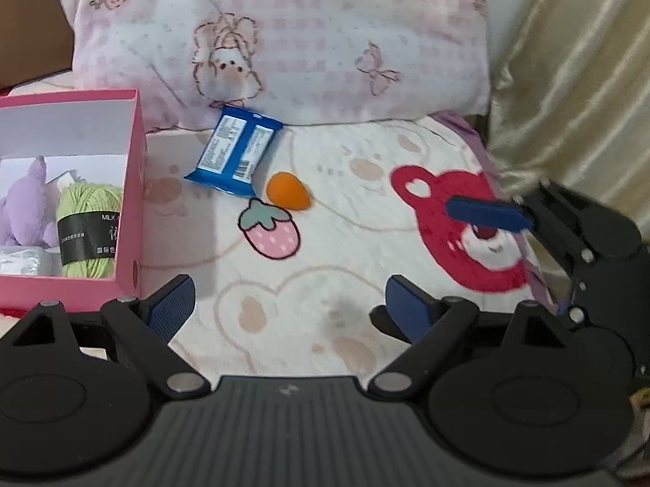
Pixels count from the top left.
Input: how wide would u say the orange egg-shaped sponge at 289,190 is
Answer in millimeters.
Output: approx. 39 millimeters
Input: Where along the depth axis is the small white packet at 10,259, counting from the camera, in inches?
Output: approx. 11 inches
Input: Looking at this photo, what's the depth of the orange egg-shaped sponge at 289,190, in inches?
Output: approx. 16 inches
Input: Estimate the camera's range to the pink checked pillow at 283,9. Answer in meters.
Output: approx. 0.41 meters
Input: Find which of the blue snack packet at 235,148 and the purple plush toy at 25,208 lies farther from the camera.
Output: the blue snack packet
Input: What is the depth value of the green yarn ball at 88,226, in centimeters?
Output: approx. 27 centimeters
